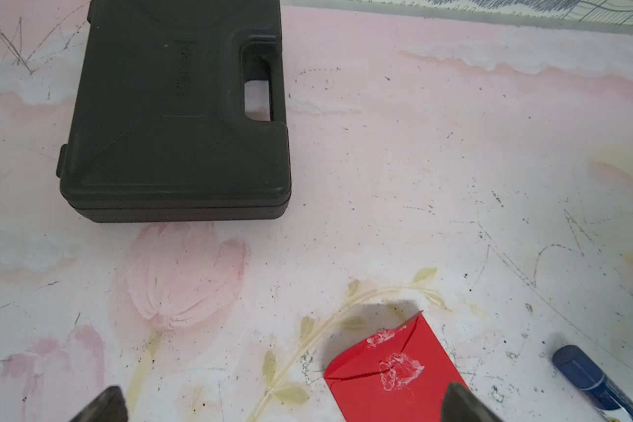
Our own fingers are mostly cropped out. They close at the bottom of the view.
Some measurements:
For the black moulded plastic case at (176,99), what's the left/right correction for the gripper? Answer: Left: 9.4 cm.
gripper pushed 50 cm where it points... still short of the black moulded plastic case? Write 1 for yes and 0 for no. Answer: 0
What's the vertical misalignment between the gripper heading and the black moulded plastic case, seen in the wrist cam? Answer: Up: 4.4 cm.
